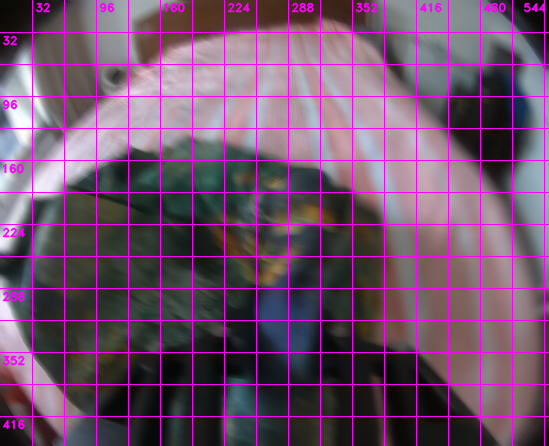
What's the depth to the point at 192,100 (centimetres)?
Around 46 cm.
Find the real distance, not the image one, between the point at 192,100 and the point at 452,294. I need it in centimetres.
Around 66 cm.
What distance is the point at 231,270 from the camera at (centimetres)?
Around 18 cm.
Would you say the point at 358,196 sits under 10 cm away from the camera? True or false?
False.
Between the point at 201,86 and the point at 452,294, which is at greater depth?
The point at 201,86.
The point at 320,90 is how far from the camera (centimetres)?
Around 44 cm.
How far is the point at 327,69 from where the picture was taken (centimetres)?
Around 59 cm.
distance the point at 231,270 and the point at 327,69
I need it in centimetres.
Around 79 cm.
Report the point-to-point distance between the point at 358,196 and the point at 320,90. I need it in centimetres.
Around 39 cm.
